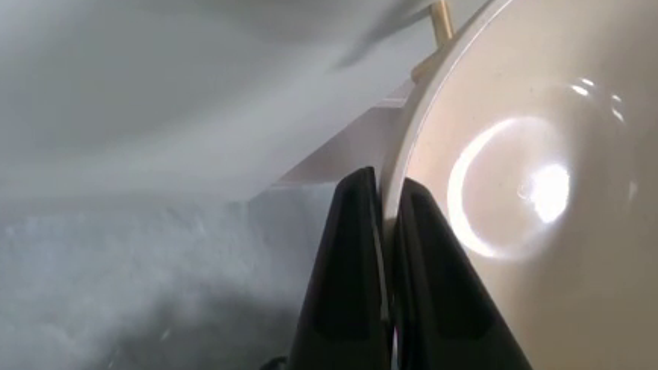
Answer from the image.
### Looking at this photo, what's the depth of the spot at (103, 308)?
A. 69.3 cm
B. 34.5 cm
A

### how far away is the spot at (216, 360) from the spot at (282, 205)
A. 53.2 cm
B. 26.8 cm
B

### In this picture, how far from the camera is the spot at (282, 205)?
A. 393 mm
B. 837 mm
B

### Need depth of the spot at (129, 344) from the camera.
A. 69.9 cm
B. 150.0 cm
A

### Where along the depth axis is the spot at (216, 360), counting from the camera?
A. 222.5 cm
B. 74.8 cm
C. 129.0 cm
B

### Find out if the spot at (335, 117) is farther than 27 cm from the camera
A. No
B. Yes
B

